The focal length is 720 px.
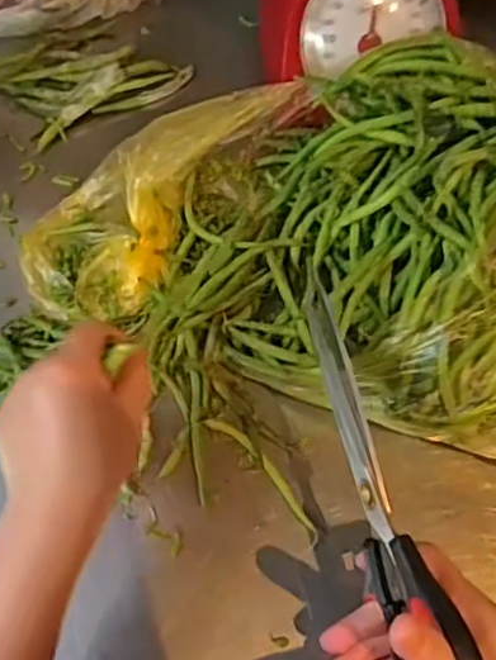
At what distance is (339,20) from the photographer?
1.718 feet

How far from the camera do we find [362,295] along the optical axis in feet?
1.429

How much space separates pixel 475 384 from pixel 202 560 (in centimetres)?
19.4

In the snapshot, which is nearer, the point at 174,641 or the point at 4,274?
the point at 174,641

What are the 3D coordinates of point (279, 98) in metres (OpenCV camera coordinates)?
(0.022, -0.157, 0.500)

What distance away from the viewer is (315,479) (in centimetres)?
45.7

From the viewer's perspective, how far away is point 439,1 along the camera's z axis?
1.725 feet

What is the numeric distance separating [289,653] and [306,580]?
0.138 feet

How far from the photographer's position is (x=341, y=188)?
1.541ft

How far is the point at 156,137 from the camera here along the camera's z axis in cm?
49.8

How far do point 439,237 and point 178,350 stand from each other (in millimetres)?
182

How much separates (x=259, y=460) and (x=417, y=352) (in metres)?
0.122

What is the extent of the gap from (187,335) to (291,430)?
3.66 inches

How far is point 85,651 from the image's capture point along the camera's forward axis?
41.2cm

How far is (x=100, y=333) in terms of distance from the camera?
373 millimetres

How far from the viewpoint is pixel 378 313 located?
1.392 feet

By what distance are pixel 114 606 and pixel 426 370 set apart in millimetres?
231

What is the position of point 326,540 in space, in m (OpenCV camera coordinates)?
(0.049, 0.131, 0.438)

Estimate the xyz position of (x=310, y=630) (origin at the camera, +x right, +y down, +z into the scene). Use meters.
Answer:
(0.037, 0.178, 0.415)
